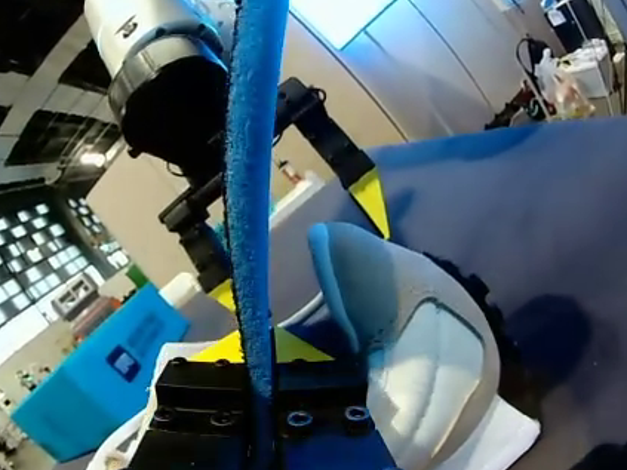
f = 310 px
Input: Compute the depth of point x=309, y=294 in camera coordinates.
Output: About 15.2 inches.
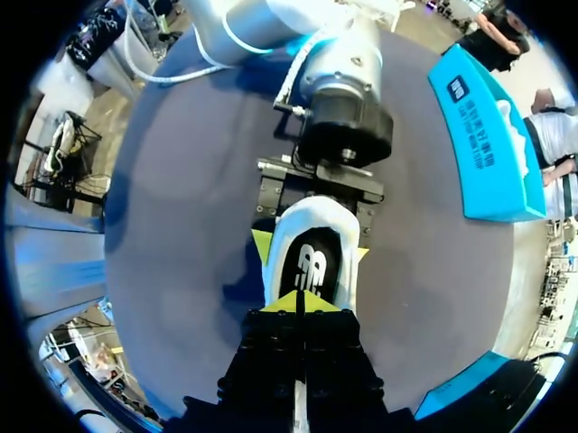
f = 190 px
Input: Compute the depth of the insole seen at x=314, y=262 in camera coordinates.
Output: About 6.9 inches.
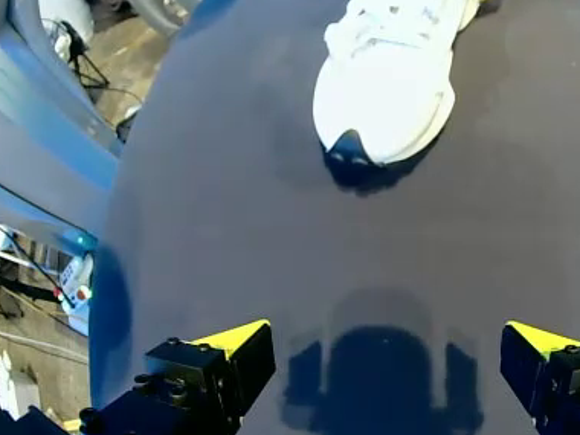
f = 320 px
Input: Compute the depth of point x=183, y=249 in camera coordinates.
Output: About 10.4 inches.
